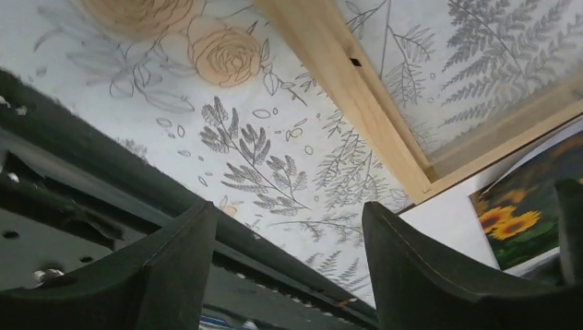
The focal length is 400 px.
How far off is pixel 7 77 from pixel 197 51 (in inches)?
2.53

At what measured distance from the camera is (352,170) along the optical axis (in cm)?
23.3

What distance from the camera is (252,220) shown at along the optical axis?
0.800ft

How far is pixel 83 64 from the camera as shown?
5.41 inches

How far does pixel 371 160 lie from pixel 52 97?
0.162 meters

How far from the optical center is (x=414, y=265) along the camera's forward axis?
86mm

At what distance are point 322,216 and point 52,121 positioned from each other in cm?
16.7

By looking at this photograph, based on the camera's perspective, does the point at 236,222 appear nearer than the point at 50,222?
No

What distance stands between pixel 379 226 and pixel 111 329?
0.078m

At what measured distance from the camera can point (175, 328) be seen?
0.103 meters

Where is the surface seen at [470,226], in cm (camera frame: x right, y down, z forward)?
(15.6, 5.3, 34.5)

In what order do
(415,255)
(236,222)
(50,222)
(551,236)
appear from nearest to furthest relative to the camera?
(415,255), (50,222), (236,222), (551,236)

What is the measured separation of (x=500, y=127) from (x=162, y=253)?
221 mm

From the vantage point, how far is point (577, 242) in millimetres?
246

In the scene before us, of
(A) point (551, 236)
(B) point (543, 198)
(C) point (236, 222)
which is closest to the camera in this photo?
(C) point (236, 222)

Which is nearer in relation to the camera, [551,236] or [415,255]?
[415,255]

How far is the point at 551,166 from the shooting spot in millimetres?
301

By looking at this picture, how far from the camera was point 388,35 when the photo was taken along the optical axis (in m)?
0.165

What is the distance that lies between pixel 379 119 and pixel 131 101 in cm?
11.2

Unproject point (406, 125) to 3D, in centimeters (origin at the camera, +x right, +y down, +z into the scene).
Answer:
(6.2, -2.1, 21.2)

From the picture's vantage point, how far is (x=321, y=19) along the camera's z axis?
0.143 metres

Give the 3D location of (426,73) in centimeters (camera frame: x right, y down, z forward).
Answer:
(6.5, -4.4, 18.8)
